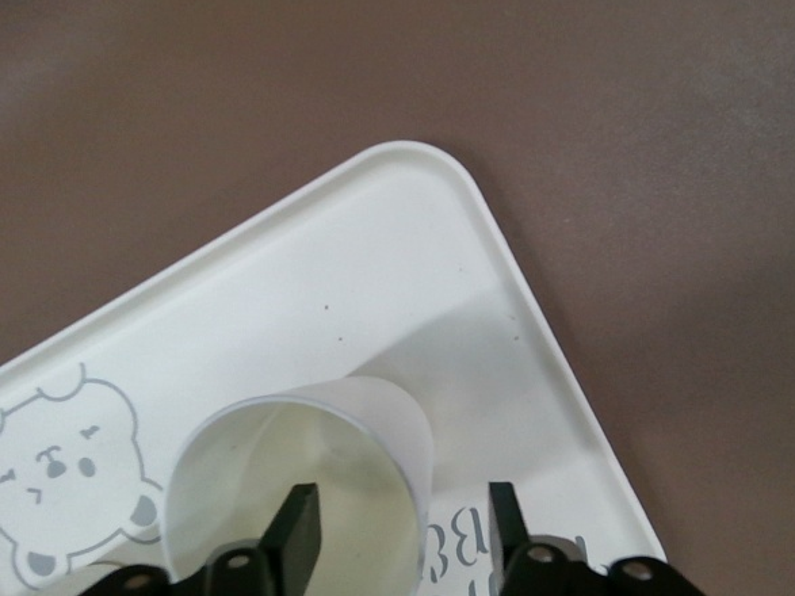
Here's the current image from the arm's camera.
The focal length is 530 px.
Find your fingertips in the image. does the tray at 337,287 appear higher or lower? The tray at 337,287 is higher in the image.
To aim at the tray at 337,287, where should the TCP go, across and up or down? Slide 0.031 m left and 0.064 m up.
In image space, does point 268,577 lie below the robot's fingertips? Yes.
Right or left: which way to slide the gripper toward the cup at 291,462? The answer is left.
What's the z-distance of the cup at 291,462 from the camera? Depth: 0.212 m.
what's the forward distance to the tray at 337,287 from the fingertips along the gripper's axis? Approximately 0.069 m.
